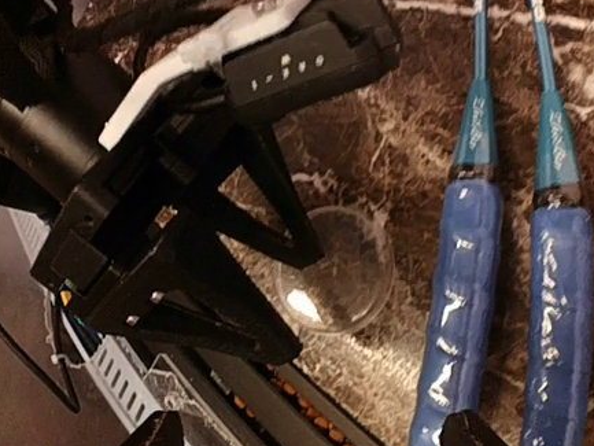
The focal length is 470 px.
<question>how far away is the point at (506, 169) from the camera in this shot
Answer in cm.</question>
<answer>19.7</answer>
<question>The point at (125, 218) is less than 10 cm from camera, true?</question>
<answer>No.</answer>
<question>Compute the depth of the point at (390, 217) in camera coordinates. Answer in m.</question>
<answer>0.224</answer>
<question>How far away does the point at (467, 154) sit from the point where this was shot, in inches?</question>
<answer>7.2</answer>
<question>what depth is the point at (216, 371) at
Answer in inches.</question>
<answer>10.4</answer>
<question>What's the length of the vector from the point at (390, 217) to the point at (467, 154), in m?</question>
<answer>0.054</answer>
